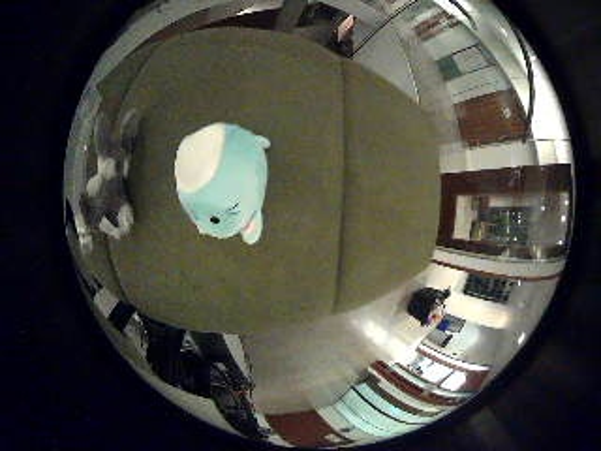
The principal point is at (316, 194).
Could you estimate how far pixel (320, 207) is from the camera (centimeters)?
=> About 26.1 cm
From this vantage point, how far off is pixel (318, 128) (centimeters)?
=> About 26.5 cm
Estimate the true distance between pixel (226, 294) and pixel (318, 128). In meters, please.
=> About 0.351 m
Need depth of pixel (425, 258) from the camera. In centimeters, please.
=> About 46.0 cm
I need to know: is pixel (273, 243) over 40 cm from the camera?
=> No
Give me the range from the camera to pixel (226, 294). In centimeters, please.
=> About 17.8 cm
